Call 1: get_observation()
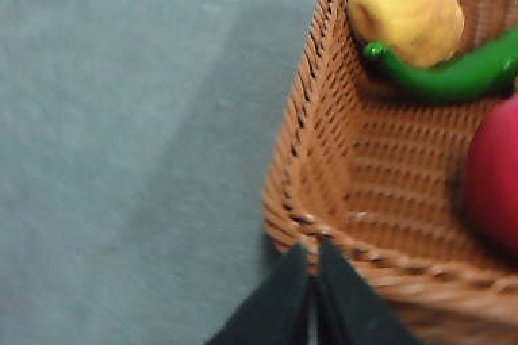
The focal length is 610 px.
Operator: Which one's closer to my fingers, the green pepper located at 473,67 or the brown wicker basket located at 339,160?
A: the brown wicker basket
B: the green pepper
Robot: A
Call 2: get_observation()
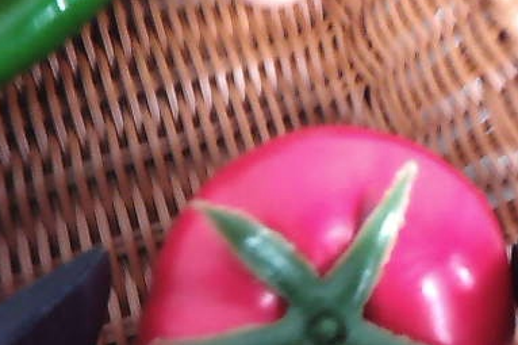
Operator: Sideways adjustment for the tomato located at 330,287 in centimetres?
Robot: 0.2cm right
